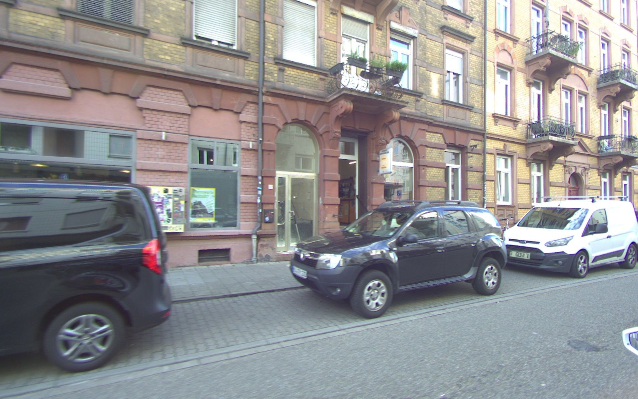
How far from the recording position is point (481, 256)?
19.6 ft

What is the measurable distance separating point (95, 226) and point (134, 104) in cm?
538

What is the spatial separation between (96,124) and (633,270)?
512 inches

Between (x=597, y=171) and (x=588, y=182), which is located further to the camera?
(x=597, y=171)

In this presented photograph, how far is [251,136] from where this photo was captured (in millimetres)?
8794

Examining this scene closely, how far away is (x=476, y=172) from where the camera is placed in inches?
523

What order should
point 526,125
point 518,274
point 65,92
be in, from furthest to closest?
1. point 526,125
2. point 518,274
3. point 65,92

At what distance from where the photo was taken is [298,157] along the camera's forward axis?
1182cm

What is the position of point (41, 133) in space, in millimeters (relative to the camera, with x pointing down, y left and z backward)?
(-2212, 9373, -10950)

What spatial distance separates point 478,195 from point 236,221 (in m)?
9.82

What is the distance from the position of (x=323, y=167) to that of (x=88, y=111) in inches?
230

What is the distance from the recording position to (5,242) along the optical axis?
297 centimetres

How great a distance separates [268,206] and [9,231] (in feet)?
20.1

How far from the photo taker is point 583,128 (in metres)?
17.5

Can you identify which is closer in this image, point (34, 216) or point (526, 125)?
point (34, 216)

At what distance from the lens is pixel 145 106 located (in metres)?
7.64

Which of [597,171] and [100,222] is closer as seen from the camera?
[100,222]

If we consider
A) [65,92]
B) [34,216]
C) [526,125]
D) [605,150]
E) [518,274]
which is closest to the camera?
[34,216]

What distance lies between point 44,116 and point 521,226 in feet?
36.8

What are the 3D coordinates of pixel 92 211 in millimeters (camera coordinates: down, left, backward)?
(92, 2312, -3307)

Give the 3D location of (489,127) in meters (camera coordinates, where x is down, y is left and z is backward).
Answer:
(-3.01, -7.07, -13.72)

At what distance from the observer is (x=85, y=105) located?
709 cm

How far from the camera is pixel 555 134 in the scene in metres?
14.4
